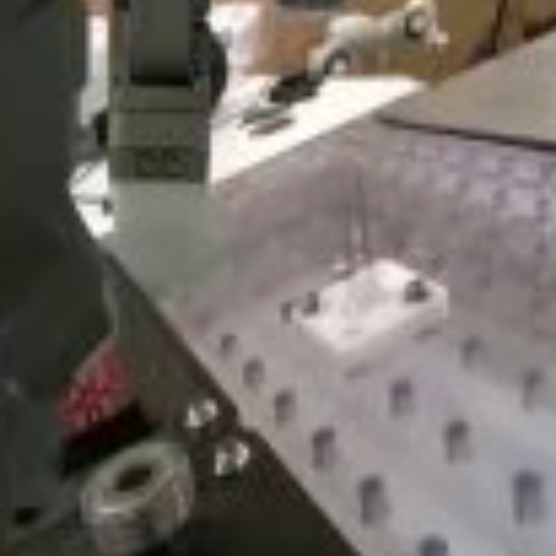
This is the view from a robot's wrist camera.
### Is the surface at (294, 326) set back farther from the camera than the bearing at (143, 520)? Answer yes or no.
yes

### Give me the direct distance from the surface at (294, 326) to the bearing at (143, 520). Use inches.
About 4.4 inches apart.

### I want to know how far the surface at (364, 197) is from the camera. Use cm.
Estimated at 34.6 centimetres.

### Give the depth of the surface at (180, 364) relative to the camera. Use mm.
238 millimetres.

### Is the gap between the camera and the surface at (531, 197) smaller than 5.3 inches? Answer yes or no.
no

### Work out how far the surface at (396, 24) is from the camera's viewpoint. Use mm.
I'd estimate 2760 millimetres.

